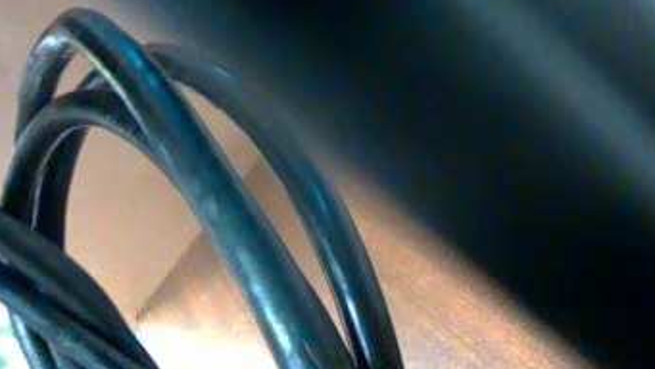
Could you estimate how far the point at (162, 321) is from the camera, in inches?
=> 37.4 in
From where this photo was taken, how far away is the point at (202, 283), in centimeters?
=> 92.9 cm
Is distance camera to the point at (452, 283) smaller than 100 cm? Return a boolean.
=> True
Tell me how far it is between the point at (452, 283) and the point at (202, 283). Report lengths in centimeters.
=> 45.9 cm
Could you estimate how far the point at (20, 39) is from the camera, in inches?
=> 33.4 in
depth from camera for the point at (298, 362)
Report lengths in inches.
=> 2.9 in
